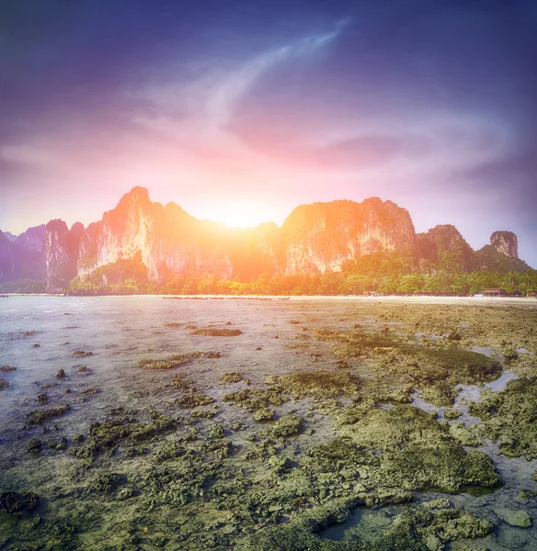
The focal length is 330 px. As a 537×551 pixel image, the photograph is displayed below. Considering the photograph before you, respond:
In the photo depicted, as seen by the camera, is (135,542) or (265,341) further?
(265,341)

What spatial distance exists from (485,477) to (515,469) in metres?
1.11

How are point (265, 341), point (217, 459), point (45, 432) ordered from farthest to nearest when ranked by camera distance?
1. point (265, 341)
2. point (45, 432)
3. point (217, 459)

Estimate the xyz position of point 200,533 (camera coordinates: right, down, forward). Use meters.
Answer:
(-1.13, 4.32, 5.46)

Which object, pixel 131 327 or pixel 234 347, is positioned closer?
pixel 234 347

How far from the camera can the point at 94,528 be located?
5664 mm

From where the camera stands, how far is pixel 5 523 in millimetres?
5777

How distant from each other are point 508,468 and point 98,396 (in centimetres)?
1353

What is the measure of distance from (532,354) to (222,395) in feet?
61.4

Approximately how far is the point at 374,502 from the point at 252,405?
602cm

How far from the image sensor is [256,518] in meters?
5.80

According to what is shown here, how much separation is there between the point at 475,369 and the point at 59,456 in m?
17.2

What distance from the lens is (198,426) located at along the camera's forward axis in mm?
9992

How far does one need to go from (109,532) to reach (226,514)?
1975 millimetres

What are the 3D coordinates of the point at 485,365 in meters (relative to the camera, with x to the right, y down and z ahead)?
(10.93, 4.52, 16.45)

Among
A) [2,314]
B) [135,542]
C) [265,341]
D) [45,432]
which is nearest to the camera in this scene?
[135,542]

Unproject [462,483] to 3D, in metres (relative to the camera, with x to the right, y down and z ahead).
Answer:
(4.00, 4.31, 6.75)

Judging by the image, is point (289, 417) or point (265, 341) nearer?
point (289, 417)

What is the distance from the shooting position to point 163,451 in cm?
827

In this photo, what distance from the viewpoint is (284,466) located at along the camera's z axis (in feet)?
24.6

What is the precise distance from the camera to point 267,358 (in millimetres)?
19969

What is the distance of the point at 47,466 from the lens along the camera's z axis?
306 inches

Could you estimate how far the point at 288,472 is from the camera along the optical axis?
286 inches
